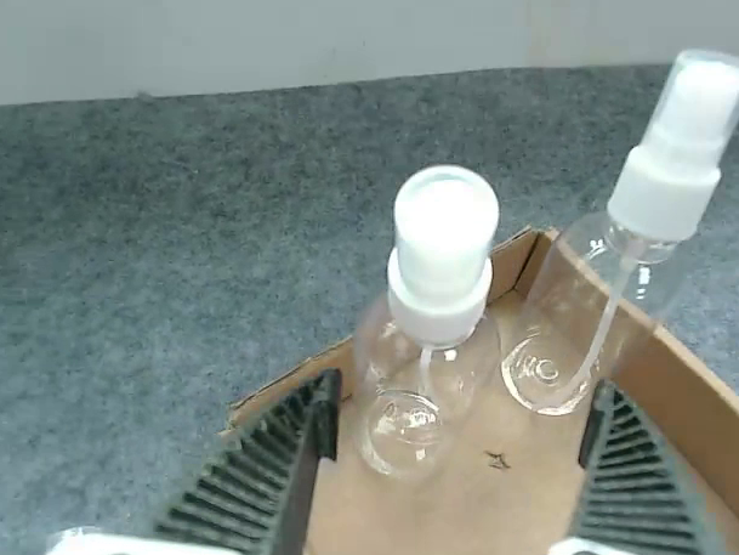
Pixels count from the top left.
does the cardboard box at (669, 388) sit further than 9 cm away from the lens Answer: Yep.
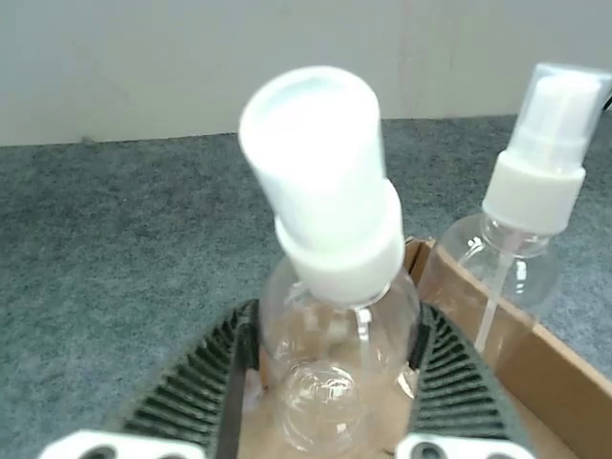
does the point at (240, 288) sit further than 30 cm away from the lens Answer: Nope.
